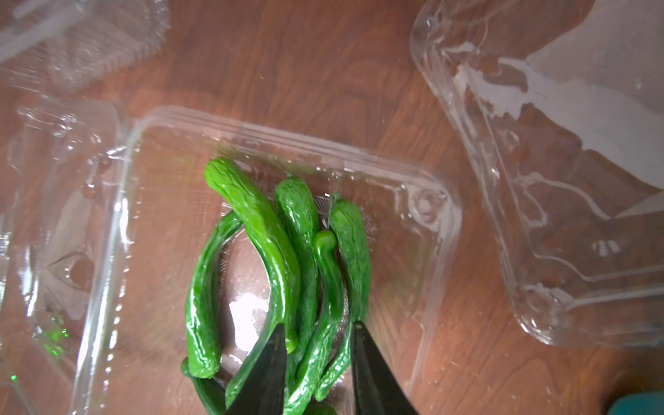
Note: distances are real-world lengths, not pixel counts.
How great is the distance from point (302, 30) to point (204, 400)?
0.687ft

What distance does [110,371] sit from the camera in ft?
0.52

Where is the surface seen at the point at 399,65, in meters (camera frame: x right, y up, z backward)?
(0.040, 0.070, -0.125)

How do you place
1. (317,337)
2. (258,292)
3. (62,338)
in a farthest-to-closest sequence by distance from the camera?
(62,338), (258,292), (317,337)

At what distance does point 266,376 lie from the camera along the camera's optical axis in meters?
0.07

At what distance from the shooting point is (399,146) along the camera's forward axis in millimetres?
127

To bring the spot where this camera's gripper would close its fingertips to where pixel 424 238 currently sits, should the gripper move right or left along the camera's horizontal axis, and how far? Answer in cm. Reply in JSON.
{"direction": "right", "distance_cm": 5.4}

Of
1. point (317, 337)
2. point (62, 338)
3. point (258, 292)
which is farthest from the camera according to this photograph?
point (62, 338)

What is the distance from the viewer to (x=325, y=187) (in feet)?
0.44

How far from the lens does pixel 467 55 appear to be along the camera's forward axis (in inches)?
4.75

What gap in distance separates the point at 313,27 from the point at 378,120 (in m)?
0.06

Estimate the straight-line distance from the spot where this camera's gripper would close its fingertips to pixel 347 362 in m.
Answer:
0.04

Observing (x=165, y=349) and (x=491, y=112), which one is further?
(x=165, y=349)

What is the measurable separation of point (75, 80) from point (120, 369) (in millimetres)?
181

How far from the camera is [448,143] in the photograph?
4.87 inches

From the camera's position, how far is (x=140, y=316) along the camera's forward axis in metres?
0.15

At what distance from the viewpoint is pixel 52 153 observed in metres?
0.15

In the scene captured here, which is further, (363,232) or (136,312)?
(136,312)

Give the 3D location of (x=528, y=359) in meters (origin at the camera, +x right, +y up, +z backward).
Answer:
(0.109, -0.076, -0.124)

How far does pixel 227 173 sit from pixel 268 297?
0.07m

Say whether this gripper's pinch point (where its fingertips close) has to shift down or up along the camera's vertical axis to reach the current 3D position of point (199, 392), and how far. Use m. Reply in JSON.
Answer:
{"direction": "down", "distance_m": 0.054}

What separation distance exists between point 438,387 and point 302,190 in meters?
0.13

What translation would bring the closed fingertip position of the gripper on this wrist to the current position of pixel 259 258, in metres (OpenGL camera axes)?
(-0.040, 0.021, -0.045)

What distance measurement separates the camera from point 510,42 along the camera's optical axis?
118 millimetres

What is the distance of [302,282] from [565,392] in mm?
148

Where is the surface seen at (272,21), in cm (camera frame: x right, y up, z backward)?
(-3.0, 9.8, -13.2)
